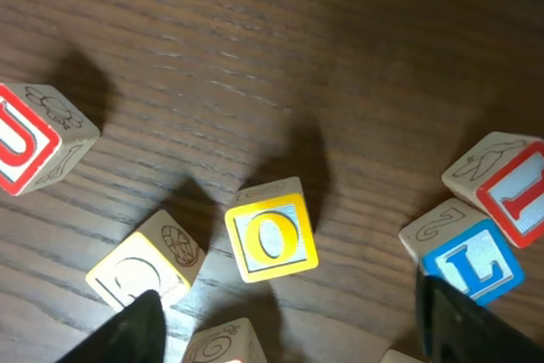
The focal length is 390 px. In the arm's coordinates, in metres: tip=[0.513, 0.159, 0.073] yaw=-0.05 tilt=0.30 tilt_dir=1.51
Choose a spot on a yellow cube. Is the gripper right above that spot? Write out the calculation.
Yellow cube: pixel (269, 226)
Where the gripper would land: (282, 252)
Error right in the image ≈ -0.005 m
Error up in the image ≈ 0.011 m
Image right, in the arm's axes = (cos(yaw), sin(yaw)) = (cos(-0.05), sin(-0.05)) = (0.999, -0.050)
Image up, in the arm's axes = (-sin(yaw), cos(yaw)) = (0.050, 0.999)
Move = error right × image right + error up × image up = -0.005 × (0.999, -0.050) + 0.011 × (0.050, 0.999) = (-0.004, 0.011) m
Goal = tip + move = (0.513, 0.159) + (-0.004, 0.011) = (0.509, 0.170) m
Distance to move = √((-0.004)² + 0.011²) = 0.012 m
Lined up (within 0.02 m)? 0.012 < 0.02, so yes
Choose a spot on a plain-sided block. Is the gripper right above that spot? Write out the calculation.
Plain-sided block: pixel (26, 135)
Where the gripper would land: (282, 252)
Error right in the image ≈ -0.090 m
Error up in the image ≈ 0.044 m
Image right, in the arm's axes = (cos(yaw), sin(yaw)) = (cos(-0.05), sin(-0.05)) = (0.999, -0.050)
Image up, in the arm's axes = (-sin(yaw), cos(yaw)) = (0.050, 0.999)
Move = error right × image right + error up × image up = -0.090 × (0.999, -0.050) + 0.044 × (0.050, 0.999) = (-0.088, 0.048) m
Goal = tip + move = (0.513, 0.159) + (-0.088, 0.048) = (0.425, 0.207) m
Distance to move = √((-0.088)² + 0.048²) = 0.100 m
Lined up (within 0.02 m)? 0.100 ≥ 0.02, so no
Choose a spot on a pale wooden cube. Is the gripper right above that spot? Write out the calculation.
Pale wooden cube: pixel (156, 261)
Where the gripper would land: (282, 252)
Error right in the image ≈ -0.047 m
Error up in the image ≈ -0.003 m
Image right, in the arm's axes = (cos(yaw), sin(yaw)) = (cos(-0.05), sin(-0.05)) = (0.999, -0.050)
Image up, in the arm's axes = (-sin(yaw), cos(yaw)) = (0.050, 0.999)
Move = error right × image right + error up × image up = -0.047 × (0.999, -0.050) + (-0.003) × (0.050, 0.999) = (-0.047, -0.001) m
Goal = tip + move = (0.513, 0.159) + (-0.047, -0.001) = (0.466, 0.158) m
Distance to move = √((-0.047)² + (-0.001)²) = 0.047 m
Lined up (within 0.02 m)? 0.047 ≥ 0.02, so no
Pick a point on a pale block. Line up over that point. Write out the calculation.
Pale block: pixel (454, 241)
Where the gripper would land: (282, 252)
Error right in the image ≈ 0.064 m
Error up in the image ≈ 0.005 m
Image right, in the arm's axes = (cos(yaw), sin(yaw)) = (cos(-0.05), sin(-0.05)) = (0.999, -0.050)
Image up, in the arm's axes = (-sin(yaw), cos(yaw)) = (0.050, 0.999)
Move = error right × image right + error up × image up = 0.064 × (0.999, -0.050) + 0.005 × (0.050, 0.999) = (0.064, 0.002) m
Goal = tip + move = (0.513, 0.159) + (0.064, 0.002) = (0.577, 0.161) m
Distance to move = √(0.064² + 0.002²) = 0.064 m
Lined up to begin with (within 0.02 m)? 0.064 ≥ 0.02, so no
